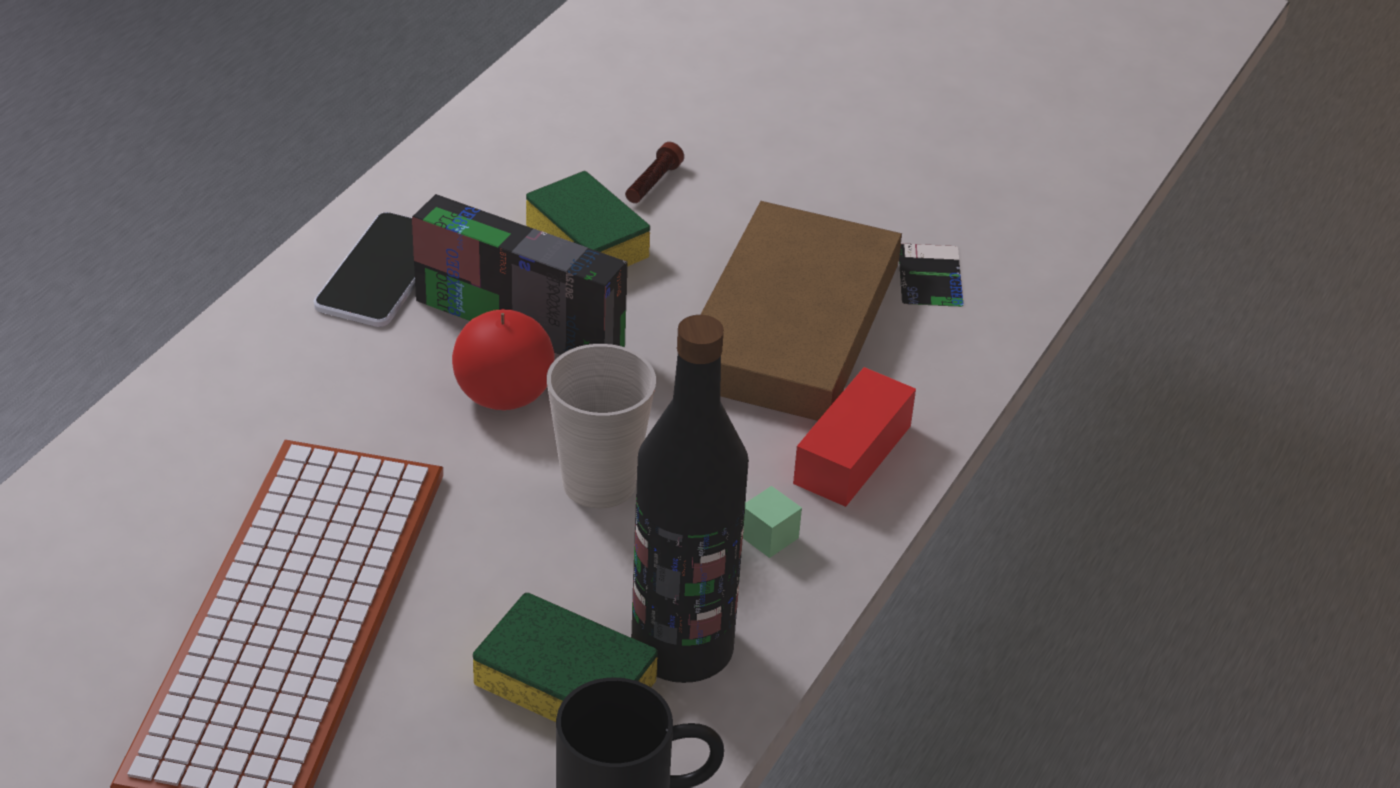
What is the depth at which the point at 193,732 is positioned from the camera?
1.577 meters

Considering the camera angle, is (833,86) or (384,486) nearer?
(384,486)

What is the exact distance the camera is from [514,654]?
5.323ft

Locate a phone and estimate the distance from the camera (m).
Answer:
(373, 274), 1.978 m

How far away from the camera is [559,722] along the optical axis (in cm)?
150.3

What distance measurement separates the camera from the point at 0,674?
5.351 feet

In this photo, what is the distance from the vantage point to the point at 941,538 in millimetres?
2770

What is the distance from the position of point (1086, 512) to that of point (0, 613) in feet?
4.953

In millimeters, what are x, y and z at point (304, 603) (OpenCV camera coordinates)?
(-289, 153, 1673)

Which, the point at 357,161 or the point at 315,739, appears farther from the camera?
the point at 357,161

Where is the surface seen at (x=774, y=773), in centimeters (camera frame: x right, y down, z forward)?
(8.1, 41.3, 248.6)

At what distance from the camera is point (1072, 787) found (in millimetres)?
2490

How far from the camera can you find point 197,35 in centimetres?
352.7

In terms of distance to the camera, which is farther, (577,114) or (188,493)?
(577,114)

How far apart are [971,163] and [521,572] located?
67.8 centimetres

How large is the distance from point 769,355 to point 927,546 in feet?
3.063

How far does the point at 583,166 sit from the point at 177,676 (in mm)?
705

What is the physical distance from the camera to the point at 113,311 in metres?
3.022

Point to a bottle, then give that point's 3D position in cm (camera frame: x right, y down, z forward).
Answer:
(690, 517), at (-0.6, 8.3, 154.3)
